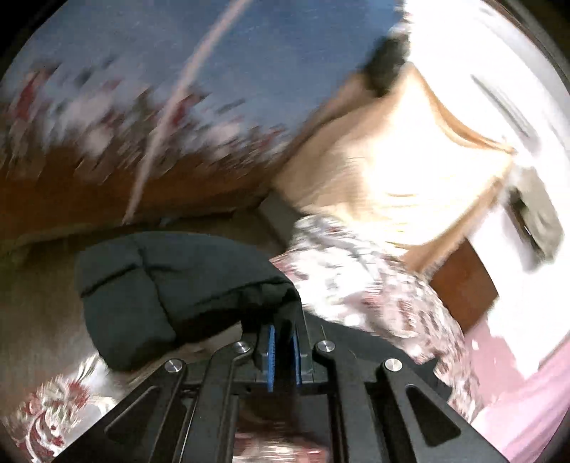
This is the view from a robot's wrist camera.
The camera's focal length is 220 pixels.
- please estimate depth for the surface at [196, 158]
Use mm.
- About 552 mm from the camera.
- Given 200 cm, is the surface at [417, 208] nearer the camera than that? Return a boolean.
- true
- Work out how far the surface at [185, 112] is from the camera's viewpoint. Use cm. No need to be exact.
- Roughly 40 cm.
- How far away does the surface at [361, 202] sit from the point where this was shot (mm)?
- It's about 1009 mm away.
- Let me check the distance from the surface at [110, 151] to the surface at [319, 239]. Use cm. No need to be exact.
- Estimated: 59 cm.
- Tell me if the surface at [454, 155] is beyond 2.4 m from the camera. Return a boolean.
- false
